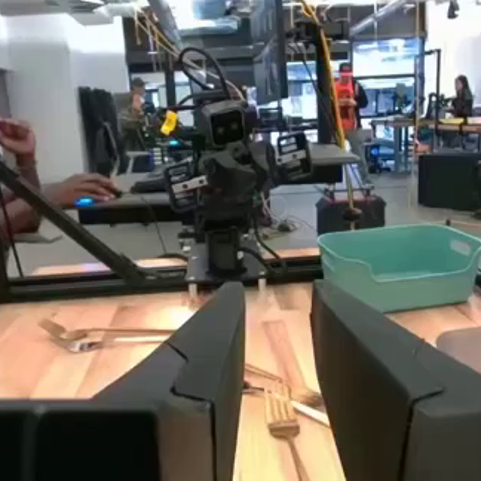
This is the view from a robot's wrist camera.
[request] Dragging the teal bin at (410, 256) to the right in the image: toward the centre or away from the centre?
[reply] away from the centre
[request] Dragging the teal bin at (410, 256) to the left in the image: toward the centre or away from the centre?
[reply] toward the centre
